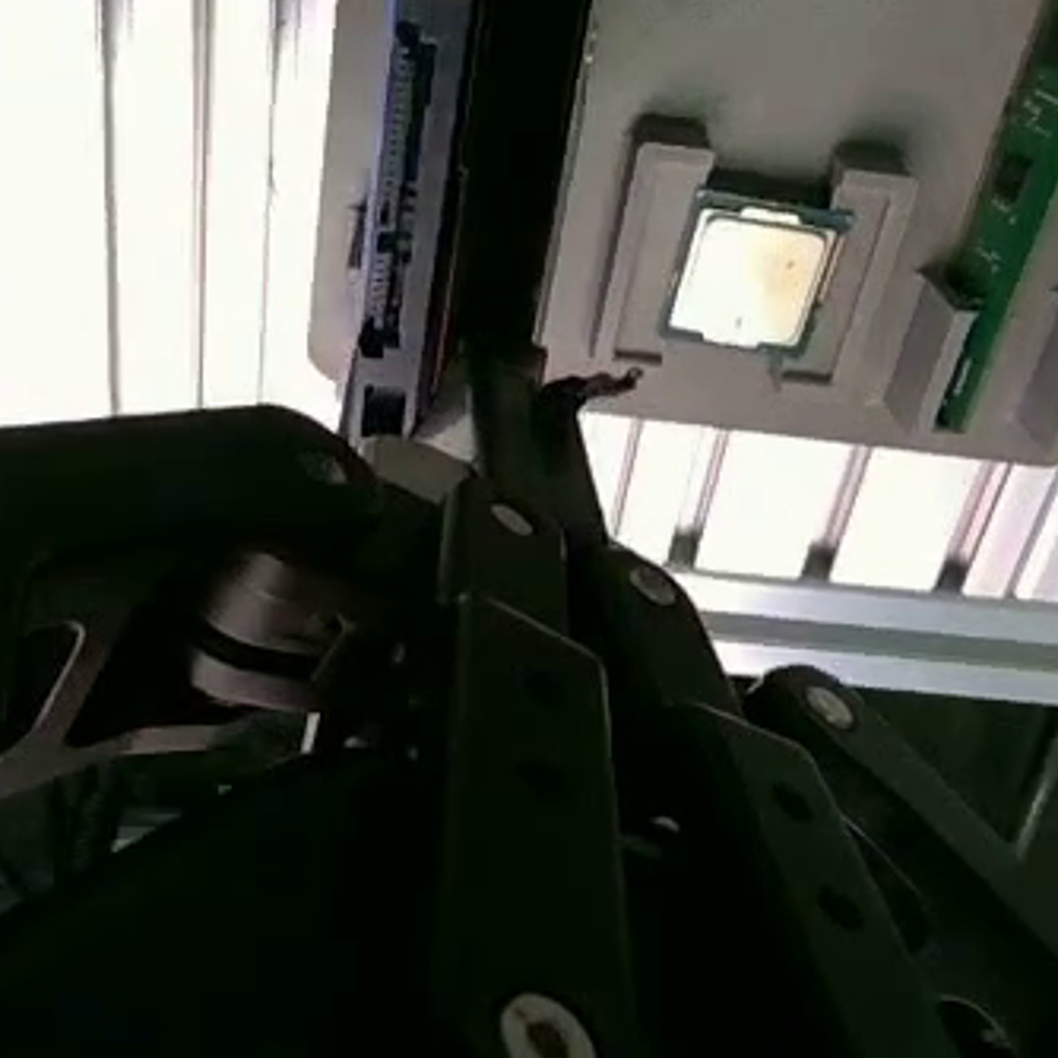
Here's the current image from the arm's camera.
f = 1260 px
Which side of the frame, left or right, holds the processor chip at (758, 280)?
Right
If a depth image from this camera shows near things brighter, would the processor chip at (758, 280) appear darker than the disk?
Yes
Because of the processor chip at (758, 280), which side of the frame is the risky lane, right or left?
Right
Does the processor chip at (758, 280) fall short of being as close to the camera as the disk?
Yes
